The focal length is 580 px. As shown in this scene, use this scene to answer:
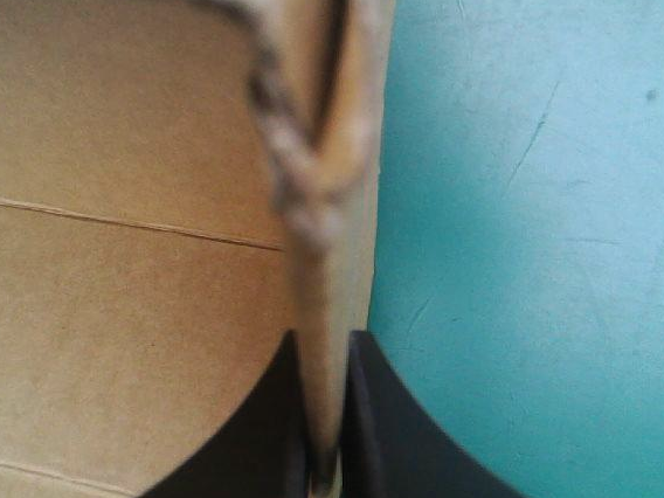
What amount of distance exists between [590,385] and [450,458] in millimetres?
174

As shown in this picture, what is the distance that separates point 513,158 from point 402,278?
6.3cm

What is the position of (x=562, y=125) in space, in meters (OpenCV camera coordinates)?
(0.084, -0.045, 0.212)

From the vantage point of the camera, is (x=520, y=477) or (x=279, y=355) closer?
(x=279, y=355)

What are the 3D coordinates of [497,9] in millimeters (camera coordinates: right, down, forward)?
(60, -87, 208)

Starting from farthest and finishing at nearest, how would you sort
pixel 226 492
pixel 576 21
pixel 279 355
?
pixel 576 21, pixel 279 355, pixel 226 492

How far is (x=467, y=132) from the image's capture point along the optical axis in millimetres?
218

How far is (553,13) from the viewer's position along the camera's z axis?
0.205 meters

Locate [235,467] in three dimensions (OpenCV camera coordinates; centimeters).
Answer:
(-1.2, 2.7, 7.3)

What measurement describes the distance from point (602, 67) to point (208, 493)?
0.656ft

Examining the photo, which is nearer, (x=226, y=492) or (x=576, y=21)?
(x=226, y=492)

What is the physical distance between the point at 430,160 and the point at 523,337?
3.05 inches

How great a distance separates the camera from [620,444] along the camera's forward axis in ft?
0.756

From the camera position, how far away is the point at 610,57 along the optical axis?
205mm

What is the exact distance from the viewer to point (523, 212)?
8.66 inches

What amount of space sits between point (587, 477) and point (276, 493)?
20.9 cm

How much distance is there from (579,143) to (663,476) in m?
0.132

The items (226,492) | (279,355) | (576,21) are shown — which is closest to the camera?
(226,492)

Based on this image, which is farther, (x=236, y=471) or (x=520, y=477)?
(x=520, y=477)

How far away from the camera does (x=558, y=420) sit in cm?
23.3

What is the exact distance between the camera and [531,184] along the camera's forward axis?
218mm

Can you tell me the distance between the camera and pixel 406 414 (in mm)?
88

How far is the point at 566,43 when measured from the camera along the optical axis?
0.677 feet
